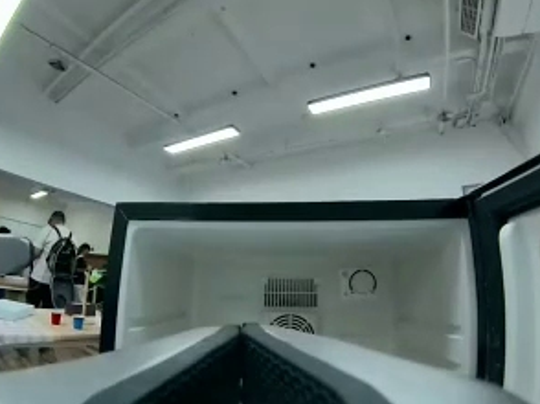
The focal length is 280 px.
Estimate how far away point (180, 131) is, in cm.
444.6
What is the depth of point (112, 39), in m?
2.751
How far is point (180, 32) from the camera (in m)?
2.677
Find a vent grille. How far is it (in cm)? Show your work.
Position in the image: (283, 292)
Endpoints: (265, 292), (316, 292)
Size in pixels = 316 - 265 = 51 px
Real size ~ 8.5 cm
Depth = focal length * real size / size in pixels = 280 * 8.5 / 51 = 46.7 cm
